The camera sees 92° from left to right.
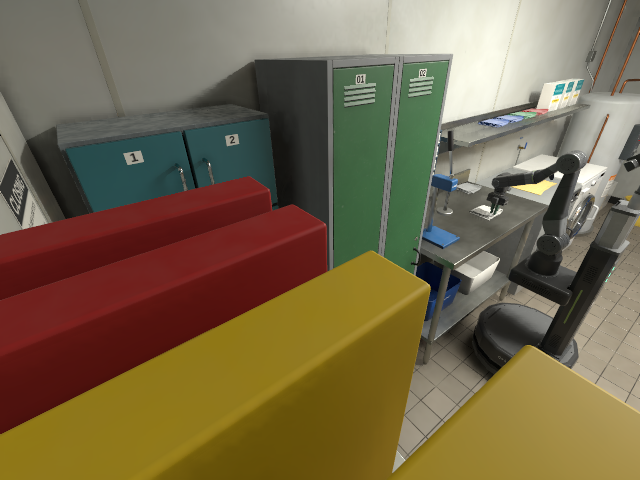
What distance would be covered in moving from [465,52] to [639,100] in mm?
2101

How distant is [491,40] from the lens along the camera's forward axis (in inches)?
78.87

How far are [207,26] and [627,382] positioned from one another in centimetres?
295.3

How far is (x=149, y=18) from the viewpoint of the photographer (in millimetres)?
953

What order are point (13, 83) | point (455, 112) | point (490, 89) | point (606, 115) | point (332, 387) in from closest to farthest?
1. point (332, 387)
2. point (13, 83)
3. point (455, 112)
4. point (490, 89)
5. point (606, 115)

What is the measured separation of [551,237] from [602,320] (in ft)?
4.438

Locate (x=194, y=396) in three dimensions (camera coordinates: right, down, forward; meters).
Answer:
(-0.055, 0.068, 0.135)

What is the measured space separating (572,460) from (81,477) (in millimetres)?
175

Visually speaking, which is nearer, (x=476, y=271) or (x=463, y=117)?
(x=463, y=117)

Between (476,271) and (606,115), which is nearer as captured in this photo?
(476,271)

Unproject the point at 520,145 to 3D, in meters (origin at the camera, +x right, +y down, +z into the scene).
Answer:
(1.875, -0.884, 2.905)

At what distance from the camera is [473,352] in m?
2.164

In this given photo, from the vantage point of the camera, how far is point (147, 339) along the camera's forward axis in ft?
0.679

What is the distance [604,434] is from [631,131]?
158.72 inches

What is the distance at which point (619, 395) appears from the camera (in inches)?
73.81

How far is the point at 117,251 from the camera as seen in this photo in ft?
0.901

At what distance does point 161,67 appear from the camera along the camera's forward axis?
1.021 metres

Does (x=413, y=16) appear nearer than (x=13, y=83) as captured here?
No

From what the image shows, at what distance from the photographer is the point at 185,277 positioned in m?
0.208

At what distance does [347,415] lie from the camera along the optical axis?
195mm

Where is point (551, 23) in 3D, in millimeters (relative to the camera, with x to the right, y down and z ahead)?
(1755, -1641, 2355)

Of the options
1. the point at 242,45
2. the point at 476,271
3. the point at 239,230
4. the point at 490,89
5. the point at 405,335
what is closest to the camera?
the point at 405,335

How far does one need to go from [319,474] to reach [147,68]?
120.0 centimetres
